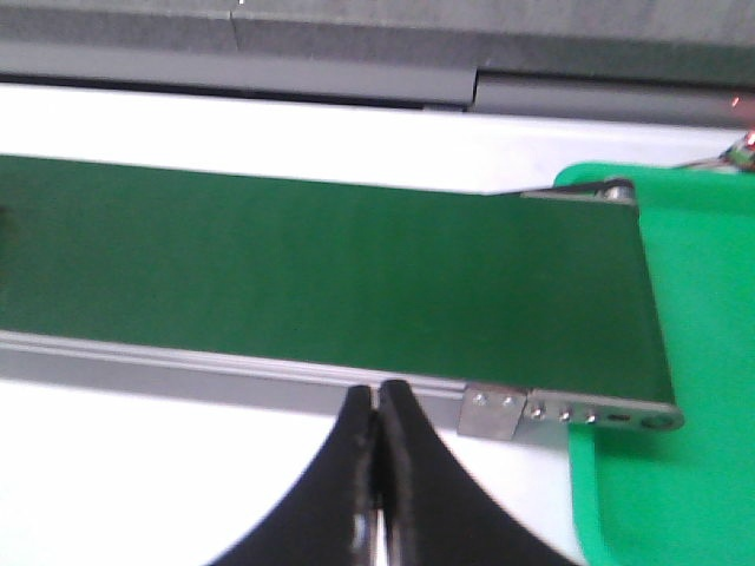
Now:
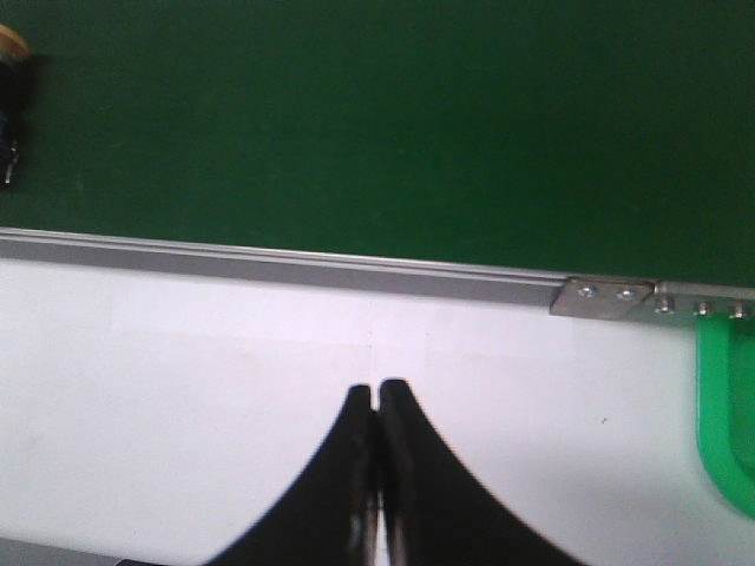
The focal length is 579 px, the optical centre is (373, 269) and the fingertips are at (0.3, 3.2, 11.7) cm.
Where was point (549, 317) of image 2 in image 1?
[458, 438]
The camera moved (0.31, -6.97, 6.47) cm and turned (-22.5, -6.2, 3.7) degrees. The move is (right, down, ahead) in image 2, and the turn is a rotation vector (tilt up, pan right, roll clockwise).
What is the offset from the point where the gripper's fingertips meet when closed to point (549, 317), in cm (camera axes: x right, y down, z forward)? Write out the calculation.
Match in image 1: (458, 438)
Lens distortion: small
Corrected for the turn = (458, 438) rotated by (22.5, 6.2, -3.7) degrees = (523, 199)
Parallax in y = 199 - 317 = -118 px
Pixels from centre = 199 - 269 = -70 px
Depth = (focal length · move down - pixels from centre · move ahead) / parallax = (579 · (-6.97) - (-70) · 6.47) / (-118) = (-4035.63 - (-452.9)) / (-118) = -3582.73 / (-118) = 30.4 cm
Right of the camera = (x - centre x) · depth / focal length = (549 - 373) · 30.4 / 579 = 9.2 cm
Down from the camera = (y - centre y) · depth / focal length = (317 - 269) · 30.4 / 579 = 2.5 cm
Offset = (right, down, depth) - fingertips = (9.2, 2.5, 30.4) - (0.3, 3.2, 11.7) = (8.9, -0.7, 18.7) cm
Between the fingers? no
